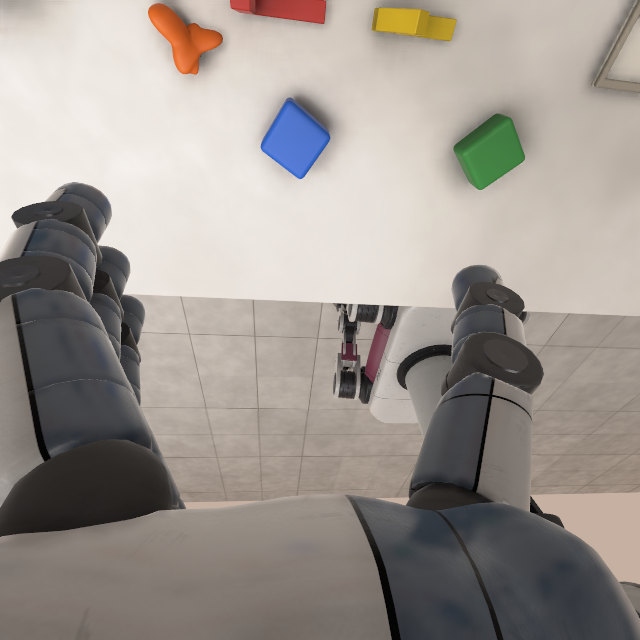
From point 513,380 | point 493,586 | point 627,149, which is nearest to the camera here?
point 493,586

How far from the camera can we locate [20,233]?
78 mm

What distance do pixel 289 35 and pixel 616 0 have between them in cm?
27.5

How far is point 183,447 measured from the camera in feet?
7.10

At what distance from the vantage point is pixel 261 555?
3.0 centimetres

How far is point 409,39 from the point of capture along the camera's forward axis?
0.912 ft

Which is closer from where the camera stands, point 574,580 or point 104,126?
point 574,580

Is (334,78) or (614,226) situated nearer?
(334,78)

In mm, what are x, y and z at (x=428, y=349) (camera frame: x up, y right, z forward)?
(-76, 278, 824)

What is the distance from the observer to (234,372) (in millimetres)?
1696

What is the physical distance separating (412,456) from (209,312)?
74.48 inches

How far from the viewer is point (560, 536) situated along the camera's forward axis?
0.04m

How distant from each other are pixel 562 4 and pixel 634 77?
103 millimetres

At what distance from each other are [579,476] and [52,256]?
3.93 meters

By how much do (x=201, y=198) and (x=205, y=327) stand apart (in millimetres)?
1204

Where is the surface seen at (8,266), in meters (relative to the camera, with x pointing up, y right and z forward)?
(0.011, -0.064, 0.067)

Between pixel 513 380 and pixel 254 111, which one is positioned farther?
pixel 254 111

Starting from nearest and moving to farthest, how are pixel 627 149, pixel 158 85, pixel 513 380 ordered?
1. pixel 513 380
2. pixel 158 85
3. pixel 627 149

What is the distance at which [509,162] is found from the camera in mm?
320

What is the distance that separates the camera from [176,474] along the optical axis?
241.4 cm

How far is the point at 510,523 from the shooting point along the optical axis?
0.04 meters

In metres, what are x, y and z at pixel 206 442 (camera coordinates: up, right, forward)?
(-0.814, -0.754, 2.139)

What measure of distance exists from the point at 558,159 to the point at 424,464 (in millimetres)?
420
